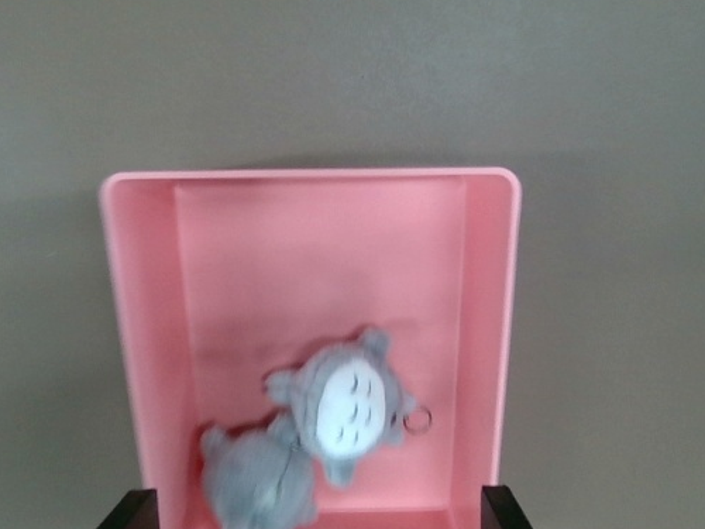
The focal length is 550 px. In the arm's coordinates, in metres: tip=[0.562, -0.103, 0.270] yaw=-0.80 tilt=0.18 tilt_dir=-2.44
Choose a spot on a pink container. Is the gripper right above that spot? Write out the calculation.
Pink container: at (241, 267)
Going straight down, the gripper lands at: (342, 271)
Error right in the image ≈ -0.079 m
Error up in the image ≈ 0.005 m
Image right, in the arm's axes = (cos(yaw), sin(yaw)) = (cos(-0.80), sin(-0.80)) = (0.697, -0.717)
Image up, in the arm's axes = (-sin(yaw), cos(yaw)) = (0.717, 0.697)
Move = error right × image right + error up × image up = -0.079 × (0.697, -0.717) + 0.005 × (0.717, 0.697) = (-0.051, 0.060) m
New position = tip + move = (0.562, -0.103) + (-0.051, 0.060) = (0.511, -0.043) m
Length of the move = √((-0.051)² + 0.060²) = 0.079 m
Lined up (within 0.02 m)? 0.079 ≥ 0.02, so no
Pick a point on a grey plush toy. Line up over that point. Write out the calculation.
Grey plush toy: at (350, 404)
Going straight down, the gripper lands at: (342, 271)
Error right in the image ≈ 0.005 m
Error up in the image ≈ -0.081 m
Image right, in the arm's axes = (cos(yaw), sin(yaw)) = (cos(-0.80), sin(-0.80)) = (0.697, -0.717)
Image up, in the arm's axes = (-sin(yaw), cos(yaw)) = (0.717, 0.697)
Move = error right × image right + error up × image up = 0.005 × (0.697, -0.717) + (-0.081) × (0.717, 0.697) = (-0.055, -0.060) m
New position = tip + move = (0.562, -0.103) + (-0.055, -0.060) = (0.507, -0.163) m
Length of the move = √((-0.055)² + (-0.060)²) = 0.081 m
Lined up before the move (within 0.02 m)? 0.081 ≥ 0.02, so no
